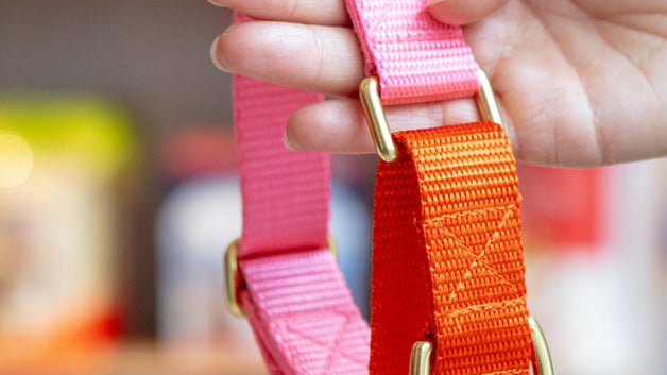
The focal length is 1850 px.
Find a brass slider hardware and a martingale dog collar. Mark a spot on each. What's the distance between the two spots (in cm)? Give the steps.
Brass slider hardware: at (381, 118), depth ≈ 44.4 cm
Martingale dog collar: at (427, 283), depth ≈ 43.9 cm
Gap in the image plane ≈ 4.1 cm
Depth gap = 44.4 − 43.9 = 0.5 cm
Distance = √(gap in the image plane² + depth gap²) = √(4.1² + 0.5²) = 4.1 cm
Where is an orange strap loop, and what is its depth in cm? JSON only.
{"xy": [447, 304], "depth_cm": 42.8}
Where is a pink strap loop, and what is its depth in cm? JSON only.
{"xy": [309, 272], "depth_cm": 50.0}
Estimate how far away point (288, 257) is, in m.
0.503
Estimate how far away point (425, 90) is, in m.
0.456
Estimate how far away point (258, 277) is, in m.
0.494
